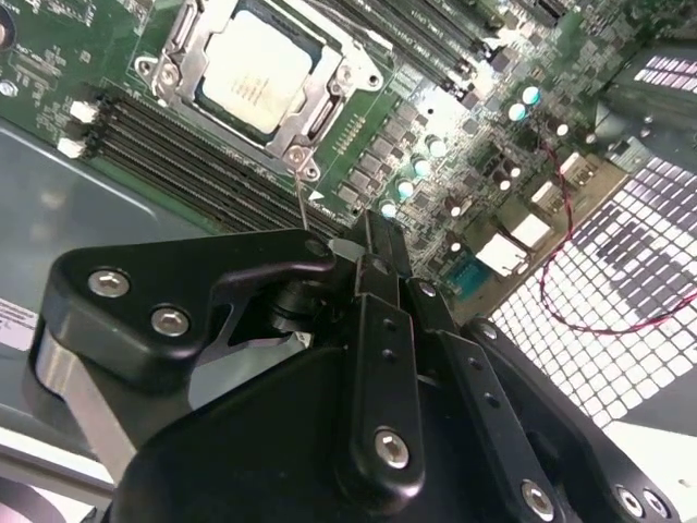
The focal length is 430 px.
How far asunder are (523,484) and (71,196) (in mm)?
232

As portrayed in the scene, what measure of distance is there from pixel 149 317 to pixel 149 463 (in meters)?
0.024

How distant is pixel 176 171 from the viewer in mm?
232

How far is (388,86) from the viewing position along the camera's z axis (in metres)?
0.213

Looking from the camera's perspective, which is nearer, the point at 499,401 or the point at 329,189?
the point at 499,401

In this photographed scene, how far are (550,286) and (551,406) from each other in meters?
0.125

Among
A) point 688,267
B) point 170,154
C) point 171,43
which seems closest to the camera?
point 688,267

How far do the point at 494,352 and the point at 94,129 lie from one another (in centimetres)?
21.1

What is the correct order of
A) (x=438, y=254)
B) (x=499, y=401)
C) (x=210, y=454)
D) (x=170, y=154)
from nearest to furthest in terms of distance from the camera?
1. (x=210, y=454)
2. (x=499, y=401)
3. (x=170, y=154)
4. (x=438, y=254)

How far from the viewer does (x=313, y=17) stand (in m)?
0.196

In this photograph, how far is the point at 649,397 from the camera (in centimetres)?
14.4

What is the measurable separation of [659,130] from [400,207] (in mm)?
126

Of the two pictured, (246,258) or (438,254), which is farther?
(438,254)

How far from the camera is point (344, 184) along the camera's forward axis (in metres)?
0.237

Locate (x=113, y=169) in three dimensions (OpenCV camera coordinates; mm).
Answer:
(-127, -49, 232)

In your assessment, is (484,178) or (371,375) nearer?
(371,375)

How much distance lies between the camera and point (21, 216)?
0.646ft

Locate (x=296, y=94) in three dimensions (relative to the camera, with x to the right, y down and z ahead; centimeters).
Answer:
(-2.4, -8.0, 20.8)

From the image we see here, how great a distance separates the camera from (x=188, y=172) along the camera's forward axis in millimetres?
235

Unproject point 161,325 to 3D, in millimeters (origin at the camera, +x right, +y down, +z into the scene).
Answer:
(-30, 11, 69)

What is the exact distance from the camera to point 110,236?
8.25 inches

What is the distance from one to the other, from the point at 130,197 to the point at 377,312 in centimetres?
19.4

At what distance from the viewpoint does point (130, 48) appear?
0.672 feet
